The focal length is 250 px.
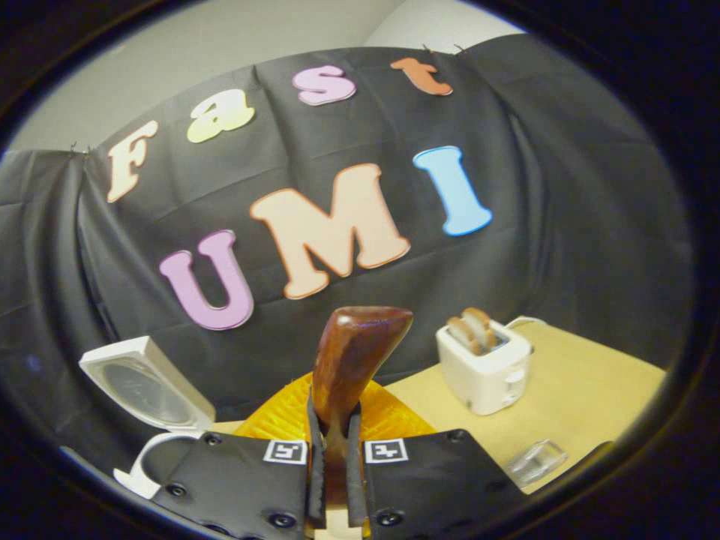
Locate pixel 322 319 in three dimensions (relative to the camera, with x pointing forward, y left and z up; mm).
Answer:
(637, 102, -155)

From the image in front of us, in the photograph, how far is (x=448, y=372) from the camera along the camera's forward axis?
505 mm

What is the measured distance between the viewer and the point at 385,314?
8.8 cm

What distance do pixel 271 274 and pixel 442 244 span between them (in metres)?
0.48

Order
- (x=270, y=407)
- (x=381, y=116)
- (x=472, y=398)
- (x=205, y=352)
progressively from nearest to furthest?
1. (x=270, y=407)
2. (x=472, y=398)
3. (x=205, y=352)
4. (x=381, y=116)

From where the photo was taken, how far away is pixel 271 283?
0.60 meters

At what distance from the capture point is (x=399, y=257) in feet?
2.14

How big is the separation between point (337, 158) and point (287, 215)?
23.1cm

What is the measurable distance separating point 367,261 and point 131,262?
0.69 m

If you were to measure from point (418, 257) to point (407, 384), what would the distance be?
39.8 cm

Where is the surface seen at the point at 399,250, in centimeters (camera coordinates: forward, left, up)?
(64.9, -10.8, 6.1)

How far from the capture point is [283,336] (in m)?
0.62

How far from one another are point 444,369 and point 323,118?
86.9 centimetres

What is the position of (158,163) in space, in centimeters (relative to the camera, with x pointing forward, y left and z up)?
(47.5, 61.9, 39.8)

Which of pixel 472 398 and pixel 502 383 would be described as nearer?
pixel 502 383

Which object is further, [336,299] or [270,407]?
[336,299]

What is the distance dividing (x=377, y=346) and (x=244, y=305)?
2.006ft

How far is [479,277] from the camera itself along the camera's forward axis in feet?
2.23

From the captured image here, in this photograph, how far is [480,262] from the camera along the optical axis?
26.67 inches

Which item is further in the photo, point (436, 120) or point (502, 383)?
point (436, 120)

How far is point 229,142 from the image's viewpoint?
0.54 m

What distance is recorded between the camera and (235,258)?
1.903 feet

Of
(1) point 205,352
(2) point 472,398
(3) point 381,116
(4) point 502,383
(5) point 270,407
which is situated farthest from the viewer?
(3) point 381,116
